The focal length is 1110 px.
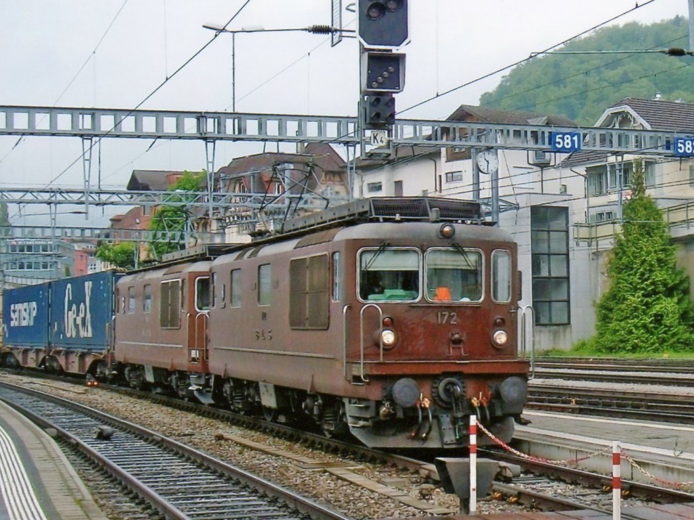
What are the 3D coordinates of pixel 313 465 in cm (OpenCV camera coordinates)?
(-41, 253, 1363)

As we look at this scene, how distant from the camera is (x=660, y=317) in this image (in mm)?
44692

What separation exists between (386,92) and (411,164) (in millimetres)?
55696

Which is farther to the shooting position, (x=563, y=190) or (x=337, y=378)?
(x=563, y=190)

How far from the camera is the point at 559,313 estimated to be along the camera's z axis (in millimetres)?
47505

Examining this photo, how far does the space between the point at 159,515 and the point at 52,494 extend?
1159 mm

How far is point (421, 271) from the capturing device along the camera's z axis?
14.0 meters

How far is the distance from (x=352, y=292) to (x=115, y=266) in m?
67.1

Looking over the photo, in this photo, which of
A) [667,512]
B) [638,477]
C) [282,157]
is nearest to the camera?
[667,512]

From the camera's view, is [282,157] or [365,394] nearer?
[365,394]

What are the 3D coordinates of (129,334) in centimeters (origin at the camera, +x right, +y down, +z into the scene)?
(-538, 185, 2747)

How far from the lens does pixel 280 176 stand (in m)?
19.6

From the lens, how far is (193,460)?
14.5 m

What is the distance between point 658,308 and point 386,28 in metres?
34.2

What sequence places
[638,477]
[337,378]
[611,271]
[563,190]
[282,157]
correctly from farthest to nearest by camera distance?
[563,190], [282,157], [611,271], [337,378], [638,477]

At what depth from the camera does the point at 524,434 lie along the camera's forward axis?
14937mm

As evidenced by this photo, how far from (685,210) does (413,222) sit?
34463mm

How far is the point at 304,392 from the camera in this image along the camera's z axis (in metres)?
16.4

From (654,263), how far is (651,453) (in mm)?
33285

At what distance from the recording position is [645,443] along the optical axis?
13882 millimetres

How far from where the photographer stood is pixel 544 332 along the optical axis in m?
47.3

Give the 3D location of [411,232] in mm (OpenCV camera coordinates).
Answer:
(819, -345, 13964)

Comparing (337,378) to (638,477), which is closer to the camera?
(638,477)
